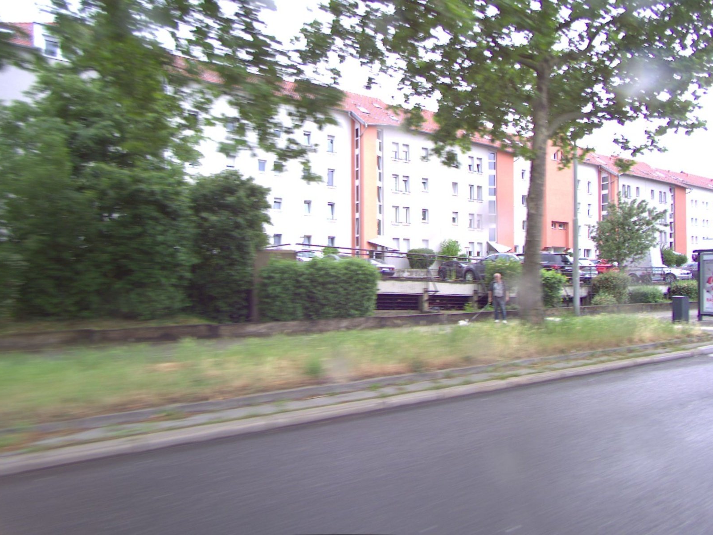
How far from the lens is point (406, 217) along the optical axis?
38993mm

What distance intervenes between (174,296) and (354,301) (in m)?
4.94

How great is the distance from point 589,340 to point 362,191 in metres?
28.6

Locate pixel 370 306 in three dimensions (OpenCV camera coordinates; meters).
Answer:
(0.44, 1.15, 13.27)

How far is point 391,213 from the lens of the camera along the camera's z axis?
3861 centimetres

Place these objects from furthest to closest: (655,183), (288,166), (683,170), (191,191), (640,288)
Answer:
(683,170), (655,183), (640,288), (191,191), (288,166)

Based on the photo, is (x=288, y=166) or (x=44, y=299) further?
(x=44, y=299)

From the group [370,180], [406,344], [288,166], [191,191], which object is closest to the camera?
[406,344]

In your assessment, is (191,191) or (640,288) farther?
(640,288)

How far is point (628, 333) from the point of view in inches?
341

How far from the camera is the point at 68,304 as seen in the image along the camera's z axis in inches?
386

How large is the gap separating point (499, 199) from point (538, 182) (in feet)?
122

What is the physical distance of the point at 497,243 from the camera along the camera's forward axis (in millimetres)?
43638

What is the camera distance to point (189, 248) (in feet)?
36.0

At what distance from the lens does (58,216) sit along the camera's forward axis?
936cm

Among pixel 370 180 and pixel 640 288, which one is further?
pixel 370 180

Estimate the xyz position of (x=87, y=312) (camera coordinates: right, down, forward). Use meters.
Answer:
(-6.31, 1.01, 10.16)

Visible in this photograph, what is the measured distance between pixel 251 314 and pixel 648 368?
9.31 metres

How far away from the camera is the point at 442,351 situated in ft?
20.9

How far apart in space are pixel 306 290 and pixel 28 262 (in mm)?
6356

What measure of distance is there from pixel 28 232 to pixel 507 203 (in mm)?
42272

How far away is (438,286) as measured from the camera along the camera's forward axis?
16371 mm

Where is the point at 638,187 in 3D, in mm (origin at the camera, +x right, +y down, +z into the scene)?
(37495, -10167, 59203)
